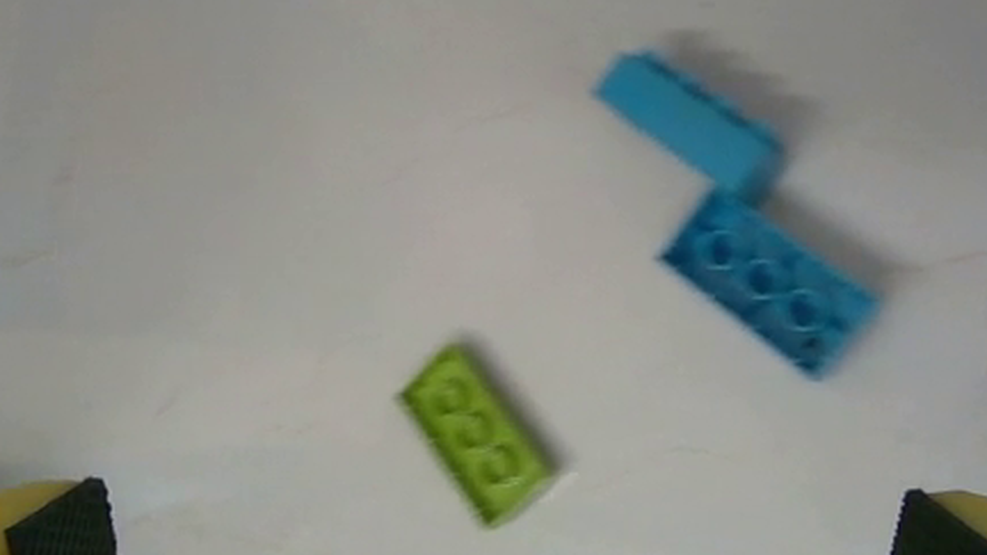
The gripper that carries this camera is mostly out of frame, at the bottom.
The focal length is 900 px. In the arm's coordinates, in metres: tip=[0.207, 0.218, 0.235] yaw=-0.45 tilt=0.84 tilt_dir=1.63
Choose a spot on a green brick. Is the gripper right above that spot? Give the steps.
Green brick: pixel (478, 437)
Going straight down, the gripper lands at: (831, 465)
Gap right in the picture ~ -0.125 m
Gap up in the picture ~ 0.008 m
Picture right, in the arm's axes = (cos(yaw), sin(yaw)) = (cos(-0.45), sin(-0.45)) = (0.900, -0.435)
Picture up, in the arm's axes = (-sin(yaw), cos(yaw)) = (0.435, 0.900)
Move = gap right * picture right + gap up * picture up = -0.125 * (0.900, -0.435) + 0.008 * (0.435, 0.900) = (-0.109, 0.062) m
New position = tip + move = (0.207, 0.218) + (-0.109, 0.062) = (0.098, 0.280) m
Distance to move = sqrt((-0.109)**2 + 0.062**2) = 0.125 m
Lined up (within 0.02 m)? 0.125 >= 0.02, so no
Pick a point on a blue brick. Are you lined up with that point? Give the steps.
Blue brick: pixel (803, 307)
Going straight down, the gripper lands at: (831, 465)
Gap right in the picture ~ -0.002 m
Gap up in the picture ~ 0.048 m
Picture right, in the arm's axes = (cos(yaw), sin(yaw)) = (cos(-0.45), sin(-0.45)) = (0.900, -0.435)
Picture up, in the arm's axes = (-sin(yaw), cos(yaw)) = (0.435, 0.900)
Move = gap right * picture right + gap up * picture up = -0.002 * (0.900, -0.435) + 0.048 * (0.435, 0.900) = (0.019, 0.044) m
New position = tip + move = (0.207, 0.218) + (0.019, 0.044) = (0.226, 0.262) m
Distance to move = sqrt(0.019**2 + 0.044**2) = 0.048 m
Lined up (within 0.02 m)? 0.048 >= 0.02, so no
